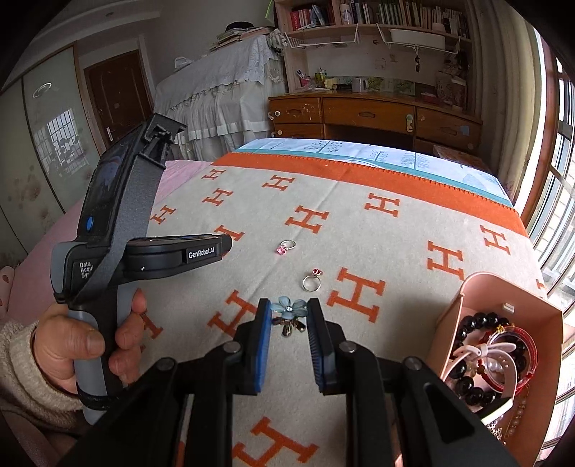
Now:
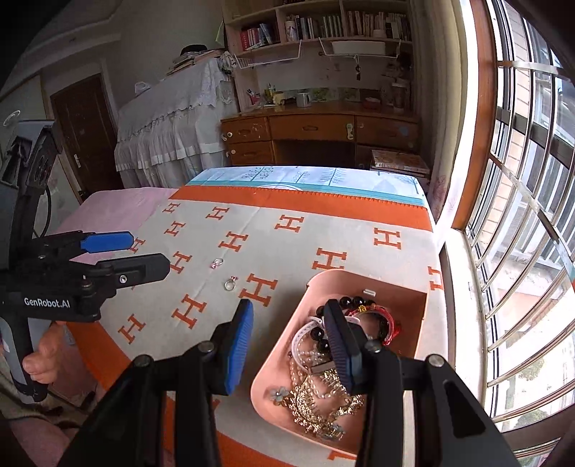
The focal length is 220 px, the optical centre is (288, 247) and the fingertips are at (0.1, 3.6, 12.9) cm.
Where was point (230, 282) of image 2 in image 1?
[312, 278]
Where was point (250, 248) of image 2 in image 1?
[335, 231]
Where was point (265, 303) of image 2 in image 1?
[371, 317]
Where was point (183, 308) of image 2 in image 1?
[228, 314]
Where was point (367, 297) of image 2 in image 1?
[502, 314]
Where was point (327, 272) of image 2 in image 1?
[479, 276]
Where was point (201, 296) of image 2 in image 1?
[260, 296]
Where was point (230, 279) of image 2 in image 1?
[311, 274]
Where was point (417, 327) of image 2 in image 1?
[554, 354]
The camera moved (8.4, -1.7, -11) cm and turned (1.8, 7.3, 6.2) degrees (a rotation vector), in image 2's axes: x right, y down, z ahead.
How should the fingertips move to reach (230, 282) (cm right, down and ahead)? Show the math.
Same point in image 1: (312, 278)
Lens distortion: small
With the camera's turn undone = (312, 278) rotated by (-1.8, -7.3, -6.2) degrees = (288, 284)
Disparity in x = 288 - 230 = 58 px
Pixels from centre = 288 - 288 = 0 px
Depth = (focal length × move right - pixels from centre × move ahead) / disparity = (220 × 8.4 - 0 × (-11)) / 58 = (1848 - 0) / 58 = 1848 / 58 = 31.9 cm
Right of the camera ≈ -8.6 cm
Down from the camera ≈ 5.2 cm
From the fingertips = (right, down, depth) - fingertips = (-8.6, 5.2, 31.9) - (0.1, 3.6, 12.9) = (-8.7, 1.6, 19.0) cm
If I closed now, would that point be between the fingertips? no
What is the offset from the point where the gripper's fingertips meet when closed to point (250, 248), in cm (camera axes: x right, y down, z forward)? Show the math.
Same point in image 1: (335, 231)
Lens distortion: small
With the camera's turn undone = (335, 231) rotated by (-1.8, -7.3, -6.2) degrees = (305, 235)
Disparity in x = 305 - 250 = 55 px
Pixels from centre = 305 - 288 = 17 px
Depth = (focal length × move right - pixels from centre × move ahead) / disparity = (220 × 8.4 - 17 × (-11)) / 55 = (1848 - (-187)) / 55 = 2035 / 55 = 37.0 cm
Right of the camera = (x - centre x) × depth / focal length = (250 - 288) × 37.0 / 220 = -6.4 cm
Down from the camera = (y - centre y) × depth / focal length = (248 - 247) × 37.0 / 220 = 0.2 cm
From the fingertips = (right, down, depth) - fingertips = (-6.4, 0.2, 37.0) - (0.1, 3.6, 12.9) = (-6.5, -3.4, 24.1) cm
If I closed now, would that point be between the fingertips? no
